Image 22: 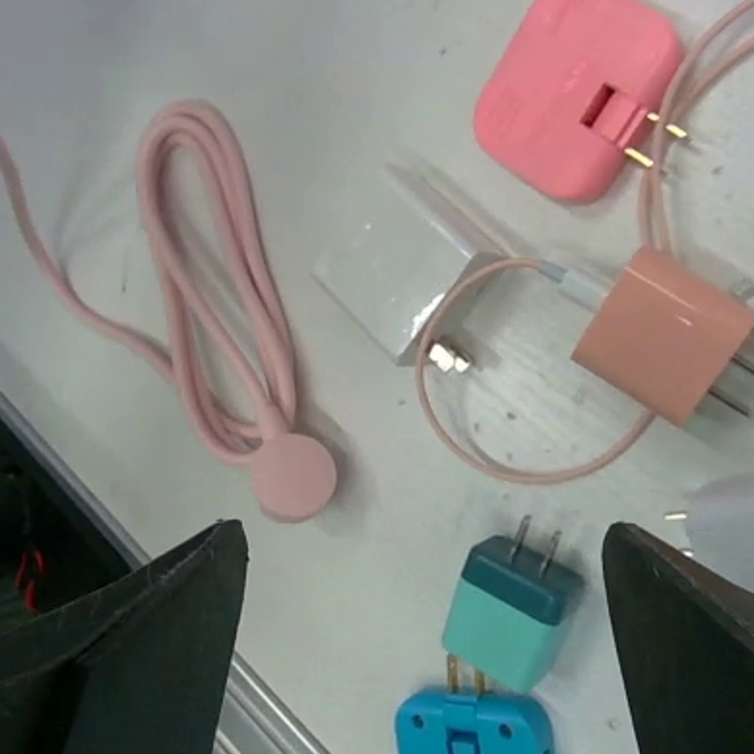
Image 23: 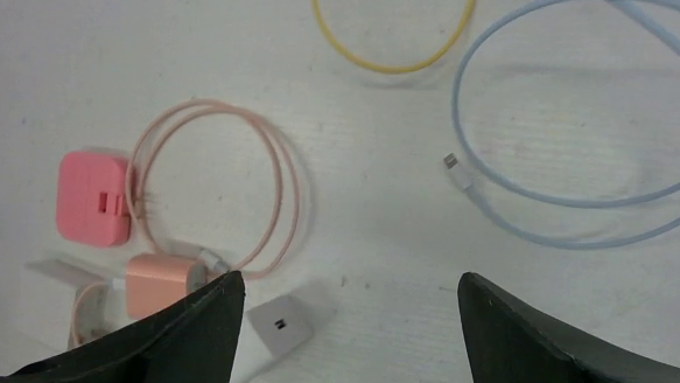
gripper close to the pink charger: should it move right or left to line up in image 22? right
